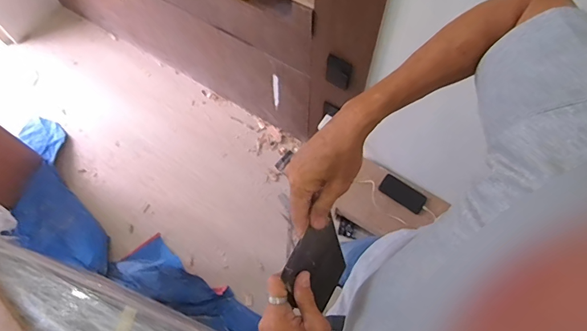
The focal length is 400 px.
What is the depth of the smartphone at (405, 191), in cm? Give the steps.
Edge pixels: (381, 181), (423, 208)
Real size parallel to the image plane ≈ 18.6 cm
Size in the image = √((423 − 381)² + (208 − 181)²) = 50 px
Depth = focal length × real size / size in the image = 400 × 18.6 / 50 = 148.8 cm
